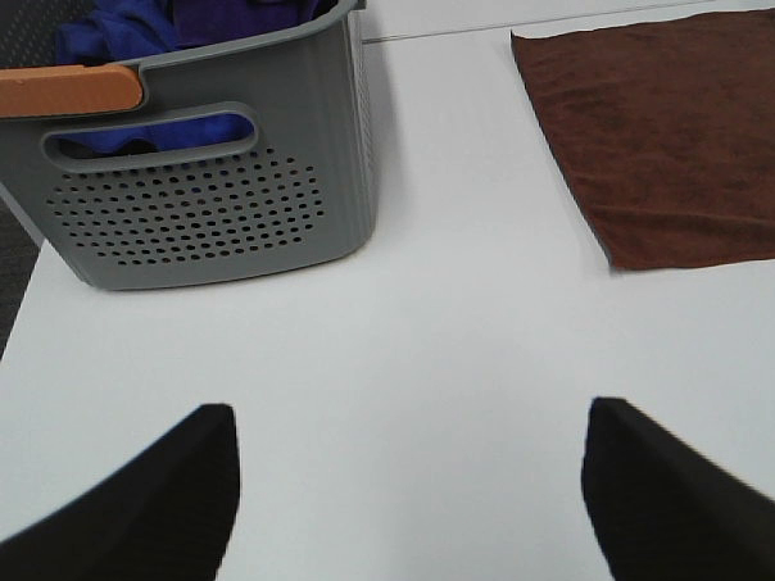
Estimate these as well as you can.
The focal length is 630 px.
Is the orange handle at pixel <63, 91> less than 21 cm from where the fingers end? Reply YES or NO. NO
